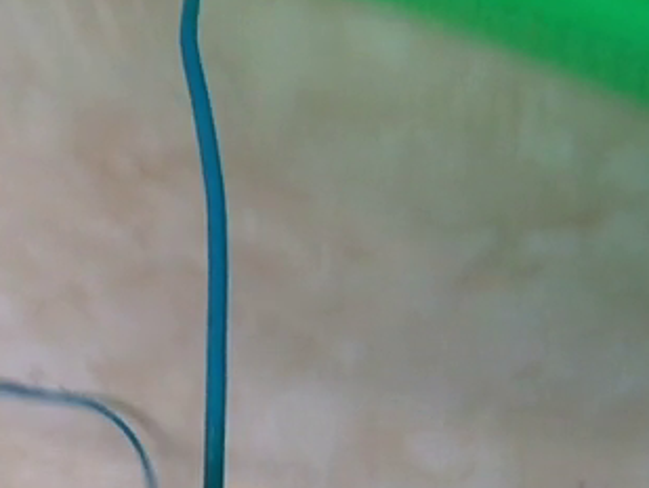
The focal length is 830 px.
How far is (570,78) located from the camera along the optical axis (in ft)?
0.860

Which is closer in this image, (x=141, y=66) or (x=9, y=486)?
(x=9, y=486)

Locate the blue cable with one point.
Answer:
(215, 228)

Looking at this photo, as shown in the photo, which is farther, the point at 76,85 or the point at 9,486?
the point at 76,85

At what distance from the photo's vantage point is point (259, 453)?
23.5 cm

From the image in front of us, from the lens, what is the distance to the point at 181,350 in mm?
240

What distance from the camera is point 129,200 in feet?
0.819

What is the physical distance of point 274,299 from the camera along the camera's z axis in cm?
24.5

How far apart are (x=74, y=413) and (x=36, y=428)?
12mm

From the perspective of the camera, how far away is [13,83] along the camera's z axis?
0.257 metres

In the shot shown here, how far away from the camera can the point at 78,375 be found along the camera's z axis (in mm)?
237

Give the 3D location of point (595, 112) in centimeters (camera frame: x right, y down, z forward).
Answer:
(8.1, -4.0, 26.2)

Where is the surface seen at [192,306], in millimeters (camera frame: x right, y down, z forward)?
(-40, 18, 243)

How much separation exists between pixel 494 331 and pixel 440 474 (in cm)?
4.3

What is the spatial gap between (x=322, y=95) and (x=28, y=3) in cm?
10.3

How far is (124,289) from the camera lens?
0.799 feet

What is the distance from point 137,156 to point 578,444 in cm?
15.3
